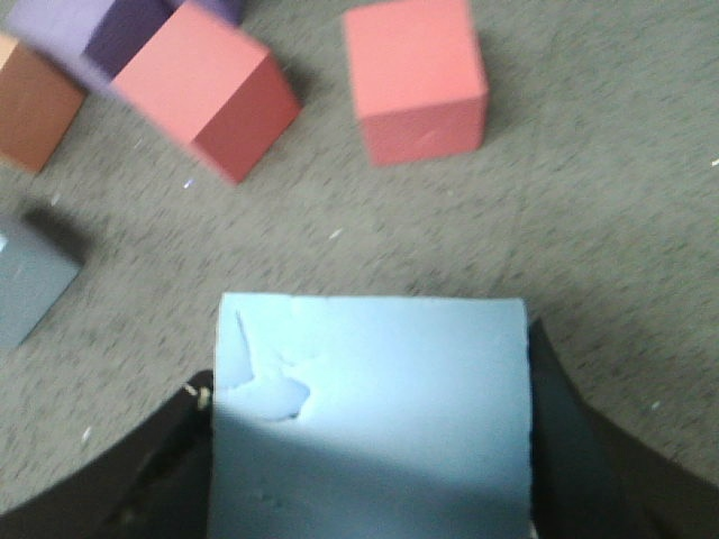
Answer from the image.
Depth reading at the spot at column 79, row 259? Reply in plain English.
It's 33.0 centimetres away.

How far away does the spot at column 501, row 174 sit from the point where this was shot? Reply in plain English.
The depth is 30.6 centimetres.

What is the Euclidean distance between the spot at column 708, row 462 and the spot at column 501, row 174? Reply in plain English.
That's roughly 16.9 centimetres.

Less than 80 centimetres from the camera: is that where the spot at column 315, row 131 is? Reply YES or NO.
YES

Need depth of the spot at column 402, row 221 from the camera. Reply in plain English.
30.7 centimetres or so.

